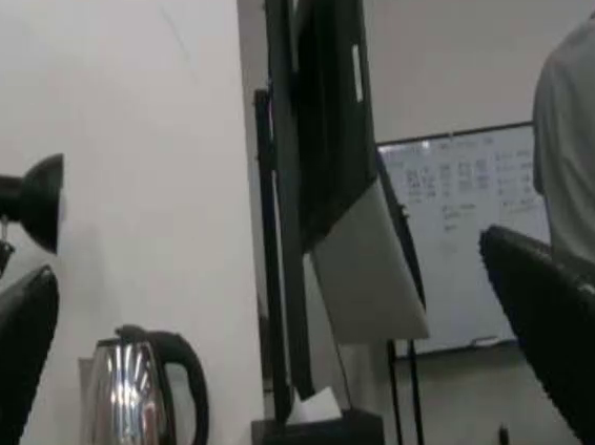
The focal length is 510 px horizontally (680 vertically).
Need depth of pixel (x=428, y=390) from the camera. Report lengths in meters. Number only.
3.05
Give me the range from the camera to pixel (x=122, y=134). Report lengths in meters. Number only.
0.99
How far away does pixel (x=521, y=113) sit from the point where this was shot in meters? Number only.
3.47
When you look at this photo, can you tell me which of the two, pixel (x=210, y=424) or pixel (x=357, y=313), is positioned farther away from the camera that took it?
pixel (x=357, y=313)
